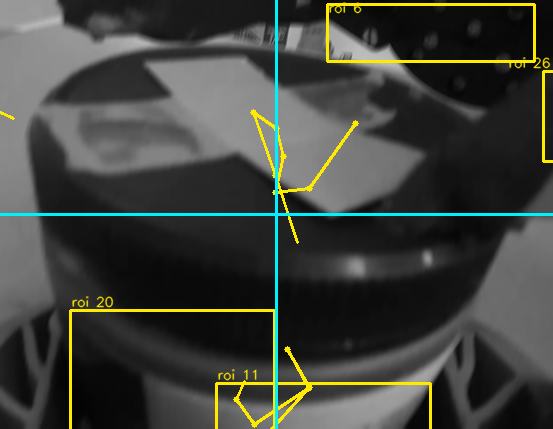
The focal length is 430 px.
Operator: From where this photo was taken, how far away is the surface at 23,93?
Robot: approximately 9.5 inches
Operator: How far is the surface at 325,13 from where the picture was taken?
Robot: approximately 5.7 inches
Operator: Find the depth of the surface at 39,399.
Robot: approximately 2.7 inches
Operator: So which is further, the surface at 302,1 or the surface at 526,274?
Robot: the surface at 526,274
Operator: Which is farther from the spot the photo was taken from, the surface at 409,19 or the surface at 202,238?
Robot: the surface at 409,19
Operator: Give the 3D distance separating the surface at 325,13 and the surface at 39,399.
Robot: approximately 5.5 inches
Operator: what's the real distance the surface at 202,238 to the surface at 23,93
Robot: approximately 10.1 inches
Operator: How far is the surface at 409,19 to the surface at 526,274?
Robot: approximately 4.4 inches
